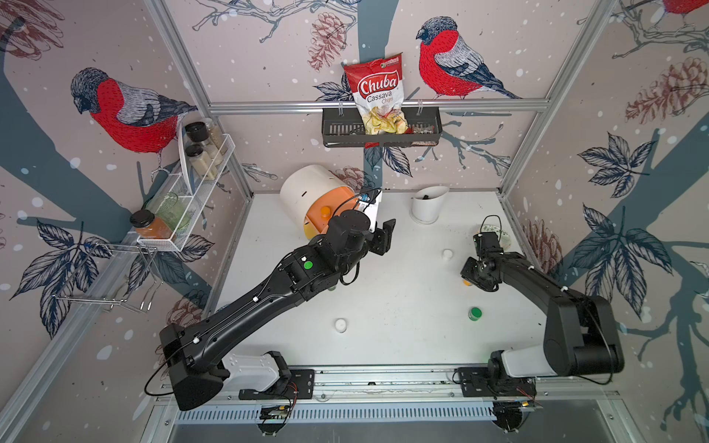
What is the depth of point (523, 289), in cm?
57.6
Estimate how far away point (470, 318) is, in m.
0.860
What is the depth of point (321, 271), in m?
0.449
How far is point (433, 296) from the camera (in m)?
0.916
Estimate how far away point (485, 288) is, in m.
0.810
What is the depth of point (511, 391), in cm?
69.3
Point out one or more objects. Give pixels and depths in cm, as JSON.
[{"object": "green paint can", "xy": [475, 313], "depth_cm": 84.2}, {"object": "white ceramic utensil cup", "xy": [426, 203], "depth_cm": 105.4}]
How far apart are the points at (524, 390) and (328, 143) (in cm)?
91.9
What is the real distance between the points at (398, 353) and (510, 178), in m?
0.886
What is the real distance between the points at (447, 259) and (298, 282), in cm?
69.3
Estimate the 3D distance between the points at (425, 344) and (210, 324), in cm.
63.6
